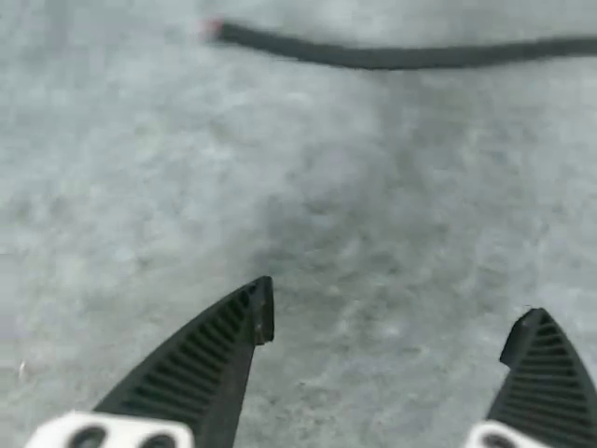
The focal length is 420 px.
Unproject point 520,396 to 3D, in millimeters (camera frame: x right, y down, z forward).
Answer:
(44, 35, 86)

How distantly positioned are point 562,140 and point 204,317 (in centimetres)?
12.0

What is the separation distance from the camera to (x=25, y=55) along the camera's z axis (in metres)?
0.12

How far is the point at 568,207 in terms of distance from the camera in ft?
0.45

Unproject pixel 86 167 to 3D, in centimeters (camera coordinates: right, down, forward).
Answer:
(-6.4, -1.6, 12.2)

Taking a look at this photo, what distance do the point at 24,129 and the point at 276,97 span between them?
0.07 m

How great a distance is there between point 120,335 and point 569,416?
0.12 metres

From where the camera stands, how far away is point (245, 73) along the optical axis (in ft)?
0.40

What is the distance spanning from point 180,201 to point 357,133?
5.7 cm

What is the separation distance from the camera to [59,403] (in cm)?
13.1

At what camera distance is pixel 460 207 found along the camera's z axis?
0.13 m

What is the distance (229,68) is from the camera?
12.2cm

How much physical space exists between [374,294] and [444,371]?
0.118 feet

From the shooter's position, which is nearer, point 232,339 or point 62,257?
point 232,339

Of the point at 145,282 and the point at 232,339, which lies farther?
the point at 145,282

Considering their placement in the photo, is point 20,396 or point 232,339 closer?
point 232,339

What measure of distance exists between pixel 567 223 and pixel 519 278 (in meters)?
0.02

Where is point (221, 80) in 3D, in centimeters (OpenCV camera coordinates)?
(-2.5, -4.2, 12.2)

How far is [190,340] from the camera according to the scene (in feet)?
0.32

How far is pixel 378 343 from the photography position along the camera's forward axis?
0.448ft

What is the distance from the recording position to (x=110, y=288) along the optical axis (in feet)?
0.42
